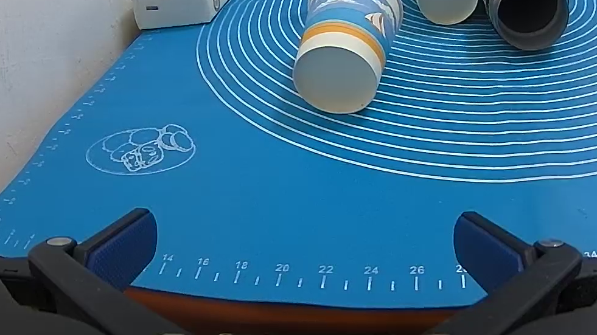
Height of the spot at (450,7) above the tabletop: 0.016m.
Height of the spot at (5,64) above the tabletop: 0.061m.
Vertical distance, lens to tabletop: 0.161m.
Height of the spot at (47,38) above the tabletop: 0.055m.
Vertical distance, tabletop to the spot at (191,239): 0.000m.
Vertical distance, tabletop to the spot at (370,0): 0.054m.
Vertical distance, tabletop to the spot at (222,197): 0.000m.
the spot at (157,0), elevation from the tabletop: 0.033m.
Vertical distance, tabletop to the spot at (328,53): 0.044m.
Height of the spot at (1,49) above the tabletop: 0.073m.
